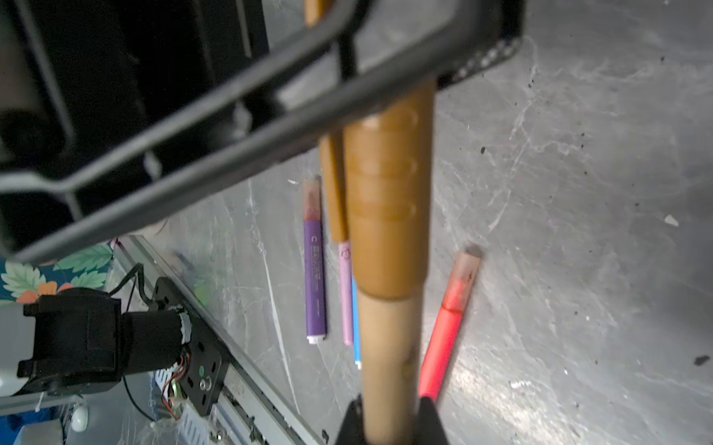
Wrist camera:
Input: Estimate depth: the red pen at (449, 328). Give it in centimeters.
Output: 23.1cm from the camera.
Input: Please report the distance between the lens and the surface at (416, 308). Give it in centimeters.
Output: Around 6.4cm.
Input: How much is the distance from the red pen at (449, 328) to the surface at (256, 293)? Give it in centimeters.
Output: Roughly 22.9cm in a straight line.
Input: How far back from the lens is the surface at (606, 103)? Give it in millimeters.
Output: Depth: 192mm.
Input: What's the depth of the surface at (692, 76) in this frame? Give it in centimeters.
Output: The depth is 16.7cm.
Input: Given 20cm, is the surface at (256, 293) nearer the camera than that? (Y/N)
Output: N.
